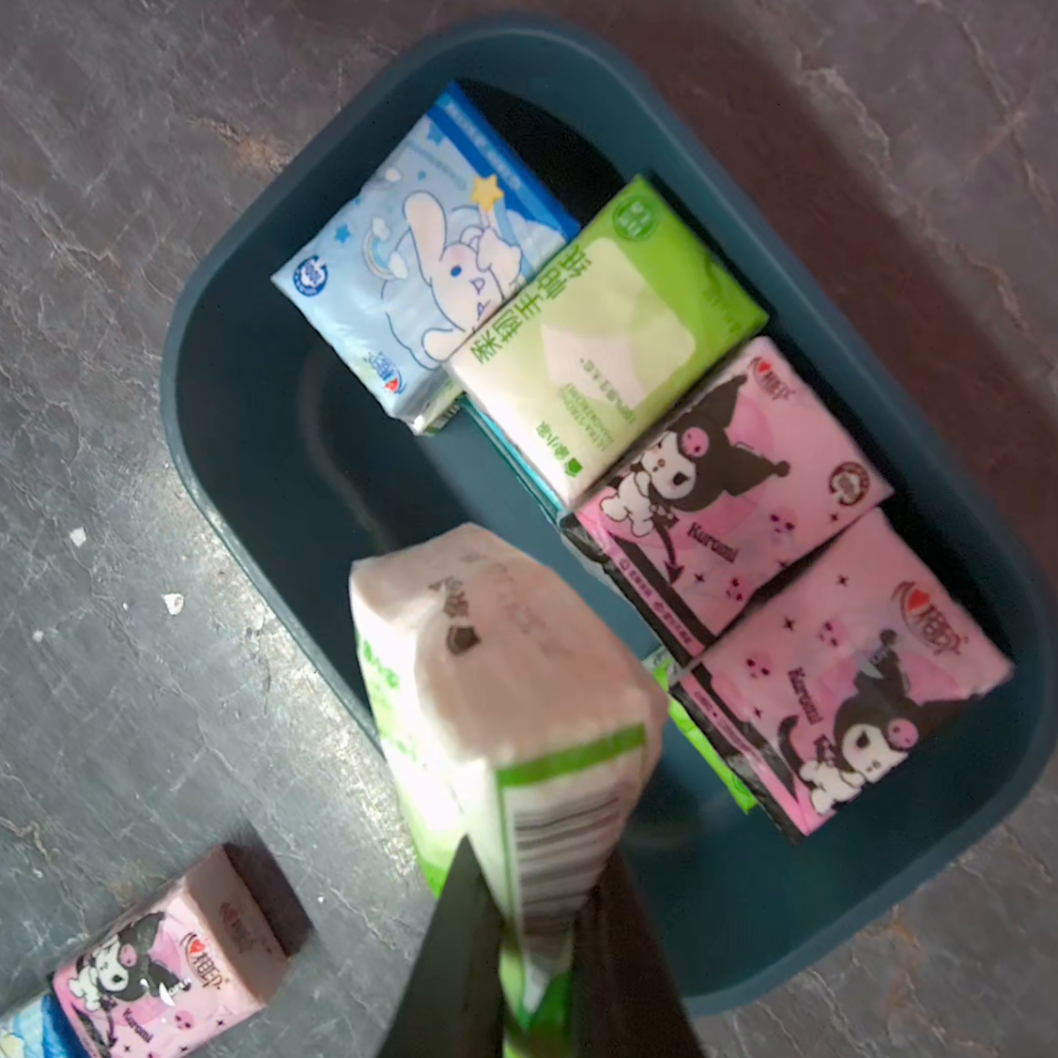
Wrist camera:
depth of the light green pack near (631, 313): 17.1 cm
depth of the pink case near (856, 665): 16.8 cm
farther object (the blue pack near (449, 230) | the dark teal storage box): The dark teal storage box
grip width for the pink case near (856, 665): 7.1 cm
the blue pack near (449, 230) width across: 4.8 cm
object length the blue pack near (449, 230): 7.1 cm
